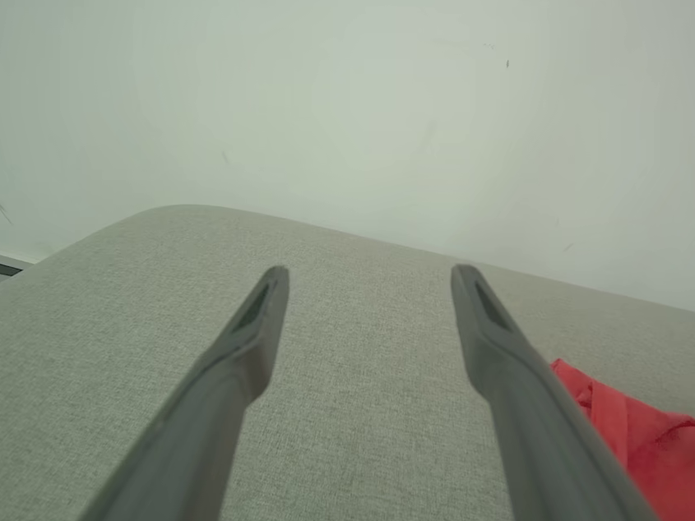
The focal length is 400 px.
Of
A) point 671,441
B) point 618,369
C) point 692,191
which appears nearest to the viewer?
point 671,441

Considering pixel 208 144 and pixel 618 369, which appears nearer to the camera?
pixel 618 369

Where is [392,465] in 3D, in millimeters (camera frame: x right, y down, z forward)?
(26, 118, 223)

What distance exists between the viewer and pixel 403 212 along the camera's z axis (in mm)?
655

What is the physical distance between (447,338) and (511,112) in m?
0.406

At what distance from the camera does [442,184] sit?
0.628m

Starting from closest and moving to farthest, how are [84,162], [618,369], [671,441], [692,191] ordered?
1. [671,441]
2. [618,369]
3. [692,191]
4. [84,162]

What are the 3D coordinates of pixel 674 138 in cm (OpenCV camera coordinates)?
(47.7, -17.9, 54.6)

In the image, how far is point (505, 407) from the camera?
72 mm

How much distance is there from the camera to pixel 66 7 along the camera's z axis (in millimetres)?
610

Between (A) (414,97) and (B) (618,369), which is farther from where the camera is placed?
(A) (414,97)

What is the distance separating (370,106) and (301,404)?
1.576ft

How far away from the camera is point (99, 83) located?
25.49 inches

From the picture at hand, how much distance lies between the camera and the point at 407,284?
15.76 inches

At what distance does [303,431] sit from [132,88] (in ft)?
2.099

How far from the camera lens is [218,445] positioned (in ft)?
0.215

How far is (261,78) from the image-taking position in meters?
0.607

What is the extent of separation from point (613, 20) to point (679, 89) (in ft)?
0.452

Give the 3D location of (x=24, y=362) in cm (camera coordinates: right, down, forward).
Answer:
(-21.0, 6.7, 25.9)

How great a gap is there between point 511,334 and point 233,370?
0.055m

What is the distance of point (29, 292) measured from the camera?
0.332 m

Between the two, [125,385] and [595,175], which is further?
[595,175]

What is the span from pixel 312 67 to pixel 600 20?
1.315ft
